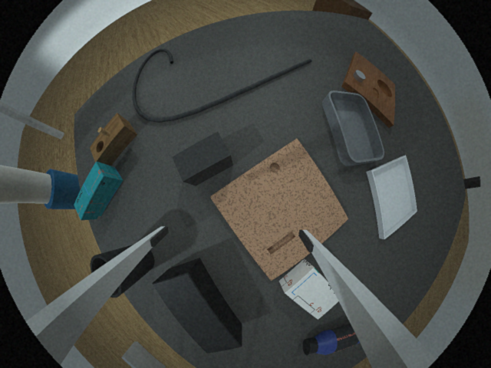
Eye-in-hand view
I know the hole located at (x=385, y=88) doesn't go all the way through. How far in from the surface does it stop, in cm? 1 centimeter
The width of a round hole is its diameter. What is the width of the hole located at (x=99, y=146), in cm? 2 centimeters
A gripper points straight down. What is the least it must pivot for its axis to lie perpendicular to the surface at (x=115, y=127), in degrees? 0°
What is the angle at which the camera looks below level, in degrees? 84°
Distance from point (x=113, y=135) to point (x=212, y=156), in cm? 15 centimeters
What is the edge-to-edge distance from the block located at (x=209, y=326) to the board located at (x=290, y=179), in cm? 5 centimeters
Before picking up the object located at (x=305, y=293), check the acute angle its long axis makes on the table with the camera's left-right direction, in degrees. 48°
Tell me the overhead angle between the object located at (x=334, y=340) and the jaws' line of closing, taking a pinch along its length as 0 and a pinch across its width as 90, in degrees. 4°
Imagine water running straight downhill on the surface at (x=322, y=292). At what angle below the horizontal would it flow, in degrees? 0°
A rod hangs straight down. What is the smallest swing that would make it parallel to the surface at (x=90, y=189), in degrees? 89°
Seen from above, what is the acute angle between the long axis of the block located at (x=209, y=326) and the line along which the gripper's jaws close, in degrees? 64°
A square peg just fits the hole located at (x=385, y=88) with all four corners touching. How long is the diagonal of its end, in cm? 4 centimeters
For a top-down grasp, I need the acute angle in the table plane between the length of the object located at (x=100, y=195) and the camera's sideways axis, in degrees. 48°
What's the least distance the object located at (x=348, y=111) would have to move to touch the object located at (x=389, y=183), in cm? 1 centimeter
